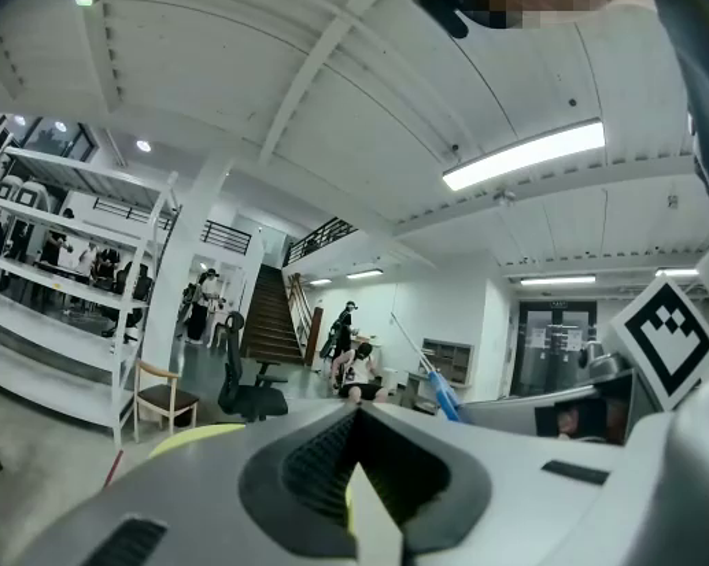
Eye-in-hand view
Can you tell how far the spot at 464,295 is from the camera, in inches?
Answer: Maybe 118.9 in.
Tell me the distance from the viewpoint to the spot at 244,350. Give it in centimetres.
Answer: Close to 331.2 cm.
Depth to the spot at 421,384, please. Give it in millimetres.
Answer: Maybe 3002 mm.
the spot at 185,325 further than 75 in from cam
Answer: yes
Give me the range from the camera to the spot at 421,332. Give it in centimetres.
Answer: Estimated at 338.0 cm.
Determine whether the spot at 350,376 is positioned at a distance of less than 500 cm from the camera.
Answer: yes
